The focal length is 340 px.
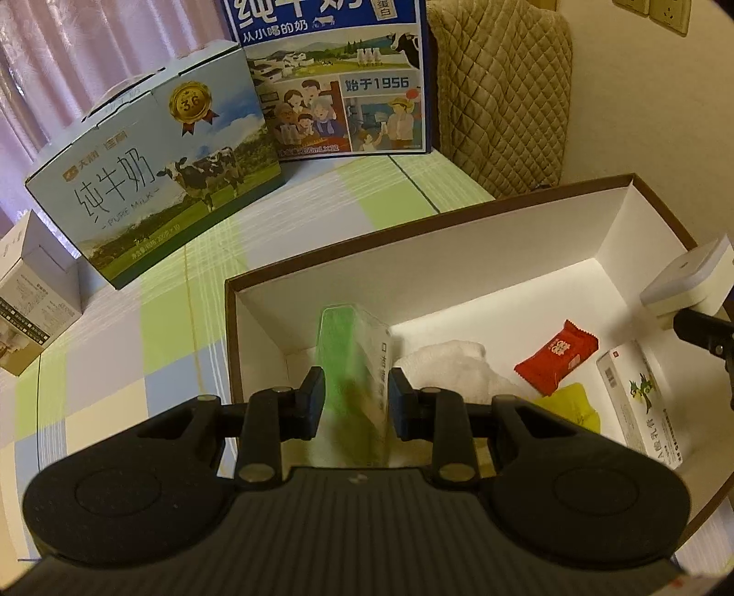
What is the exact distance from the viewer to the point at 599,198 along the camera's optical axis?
0.750 ft

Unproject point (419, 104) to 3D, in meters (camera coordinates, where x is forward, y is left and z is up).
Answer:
(0.375, -0.075, 0.233)

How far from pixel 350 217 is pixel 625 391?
0.335 meters

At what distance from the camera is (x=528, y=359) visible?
0.809ft

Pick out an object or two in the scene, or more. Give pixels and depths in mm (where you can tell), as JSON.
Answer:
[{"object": "pale milk carton", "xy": [156, 184], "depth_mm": 324}, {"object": "red sweet wrapper", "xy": [558, 358], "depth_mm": 237}, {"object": "small white box", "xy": [32, 294]}, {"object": "crumpled white cloth", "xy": [454, 367], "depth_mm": 230}, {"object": "green-and-white packet", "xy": [353, 362]}, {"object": "checked tablecloth", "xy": [138, 349], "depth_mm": 325}]

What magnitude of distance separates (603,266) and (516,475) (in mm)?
341

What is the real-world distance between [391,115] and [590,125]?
559 millimetres

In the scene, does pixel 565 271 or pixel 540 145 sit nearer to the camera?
pixel 565 271

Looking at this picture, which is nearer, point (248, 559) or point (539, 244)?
point (248, 559)

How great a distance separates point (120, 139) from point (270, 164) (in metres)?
0.193

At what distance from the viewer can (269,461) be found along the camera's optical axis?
0.065 metres

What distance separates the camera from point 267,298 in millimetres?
228

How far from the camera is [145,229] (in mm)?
350

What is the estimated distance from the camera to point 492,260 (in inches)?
10.24

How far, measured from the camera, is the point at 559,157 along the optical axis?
704mm

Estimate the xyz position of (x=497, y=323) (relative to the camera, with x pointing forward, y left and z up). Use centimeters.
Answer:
(29.0, -12.5, -2.8)

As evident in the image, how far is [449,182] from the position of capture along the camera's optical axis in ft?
1.315

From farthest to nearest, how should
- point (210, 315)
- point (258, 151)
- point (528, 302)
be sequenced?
point (258, 151) > point (210, 315) > point (528, 302)
